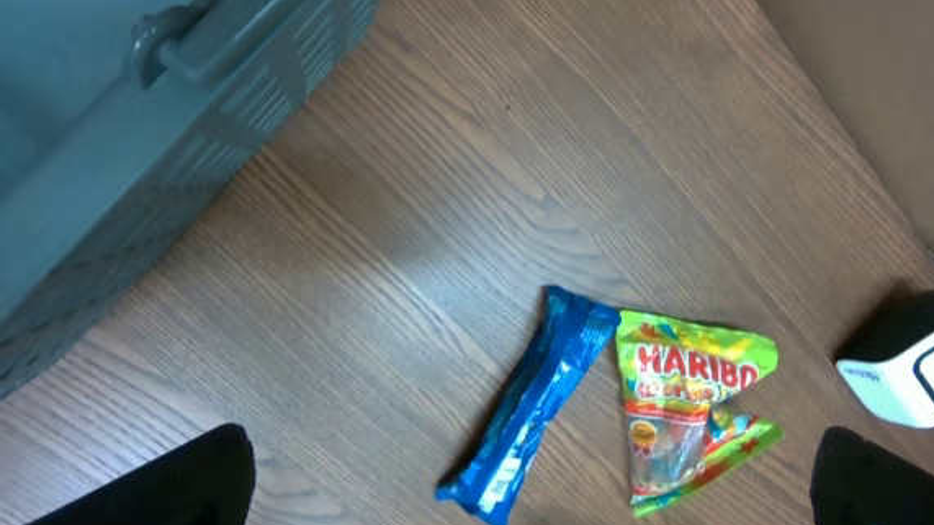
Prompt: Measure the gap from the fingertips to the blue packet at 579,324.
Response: approximately 298 mm

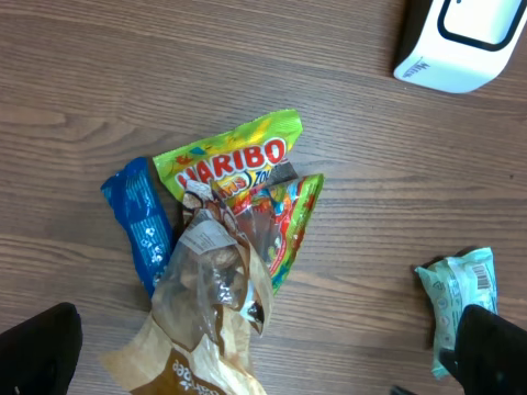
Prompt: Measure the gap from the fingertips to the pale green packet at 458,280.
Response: approximately 333 mm

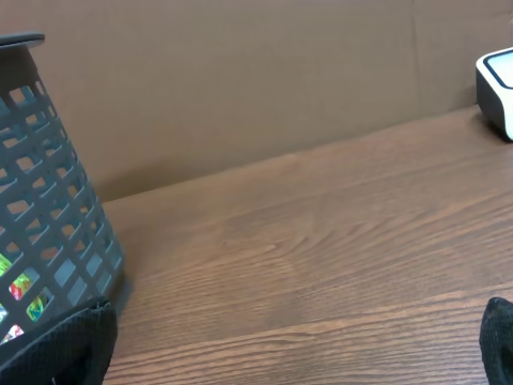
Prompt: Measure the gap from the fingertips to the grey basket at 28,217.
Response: approximately 275 mm

